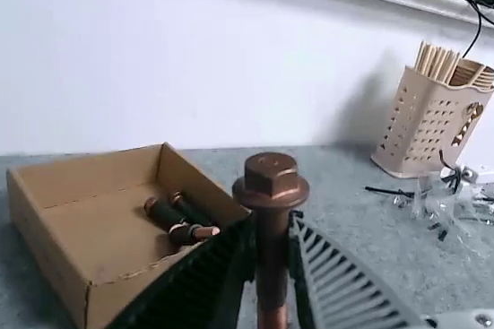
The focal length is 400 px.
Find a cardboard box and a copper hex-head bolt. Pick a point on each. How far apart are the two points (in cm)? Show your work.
Cardboard box: at (77, 212), depth ~ 37.5 cm
Copper hex-head bolt: at (272, 187), depth ~ 10.8 cm
Difference across the image ~ 19.1 cm
Depth difference = 37.5 - 10.8 = 26.7 cm
Straight-line distance = sqrt(difference across the image**2 + depth difference**2) = sqrt(19.1**2 + 26.7**2) = 32.8 cm
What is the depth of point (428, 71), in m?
0.62
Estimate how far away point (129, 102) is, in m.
0.47
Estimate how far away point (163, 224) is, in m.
0.38
